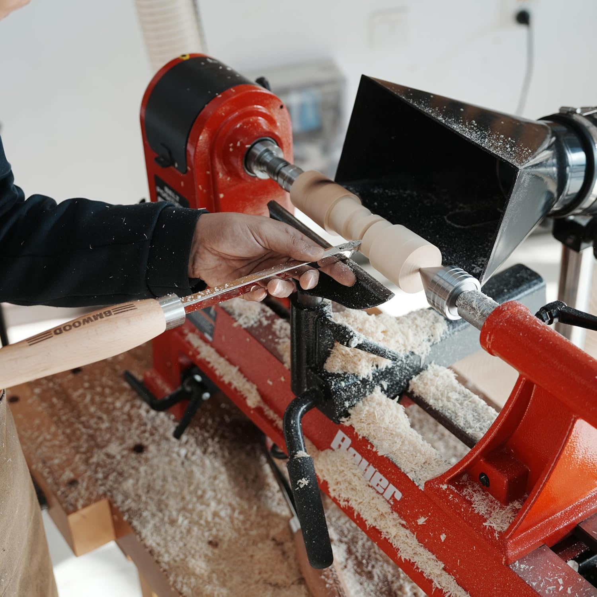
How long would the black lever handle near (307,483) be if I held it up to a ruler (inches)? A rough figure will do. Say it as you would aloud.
Seven inches
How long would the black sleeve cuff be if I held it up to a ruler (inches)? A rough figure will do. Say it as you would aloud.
Four inches
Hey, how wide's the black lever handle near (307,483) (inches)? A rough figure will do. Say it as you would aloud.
One inch
